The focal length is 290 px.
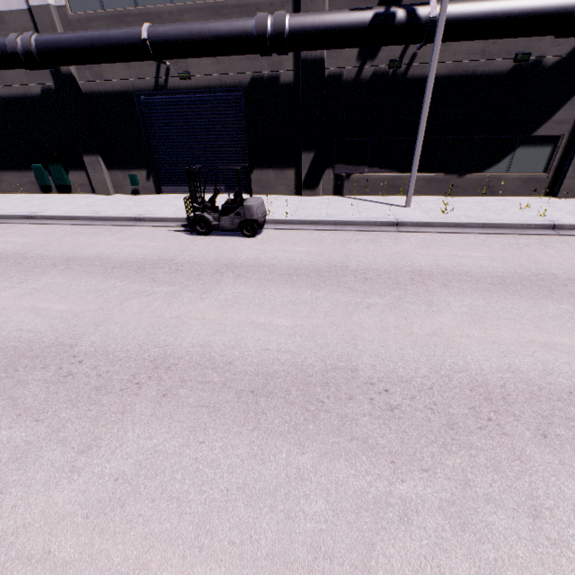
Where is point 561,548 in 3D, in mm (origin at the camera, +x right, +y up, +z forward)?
(2506, -2383, 2625)

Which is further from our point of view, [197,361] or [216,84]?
[216,84]

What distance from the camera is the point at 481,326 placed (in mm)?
5410

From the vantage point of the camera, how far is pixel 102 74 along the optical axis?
1270 cm

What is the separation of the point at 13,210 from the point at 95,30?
8336 mm

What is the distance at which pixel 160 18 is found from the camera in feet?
37.5

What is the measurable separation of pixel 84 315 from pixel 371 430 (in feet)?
19.6

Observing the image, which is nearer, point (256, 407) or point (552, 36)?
point (256, 407)

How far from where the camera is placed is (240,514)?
2.92 metres

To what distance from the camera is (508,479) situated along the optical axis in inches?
123

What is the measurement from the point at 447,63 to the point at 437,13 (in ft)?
6.91

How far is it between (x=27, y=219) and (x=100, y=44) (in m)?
7.63

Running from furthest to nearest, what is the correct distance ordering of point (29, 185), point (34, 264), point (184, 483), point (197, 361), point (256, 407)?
point (29, 185), point (34, 264), point (197, 361), point (256, 407), point (184, 483)

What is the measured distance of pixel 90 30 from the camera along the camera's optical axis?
36.0 ft

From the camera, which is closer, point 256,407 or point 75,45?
point 256,407

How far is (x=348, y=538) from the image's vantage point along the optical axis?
8.95 ft

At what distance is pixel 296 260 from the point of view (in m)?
8.20

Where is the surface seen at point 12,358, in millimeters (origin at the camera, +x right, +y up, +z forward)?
(-4789, -1227, 5000)

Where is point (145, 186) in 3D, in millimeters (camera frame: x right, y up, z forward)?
(-7426, 5271, 14992)

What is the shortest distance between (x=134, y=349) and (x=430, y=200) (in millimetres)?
12644

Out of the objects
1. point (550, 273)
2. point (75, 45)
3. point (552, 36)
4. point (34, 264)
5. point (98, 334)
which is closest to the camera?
point (98, 334)

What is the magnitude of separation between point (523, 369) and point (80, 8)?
62.3 ft

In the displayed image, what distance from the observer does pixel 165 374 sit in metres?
4.58
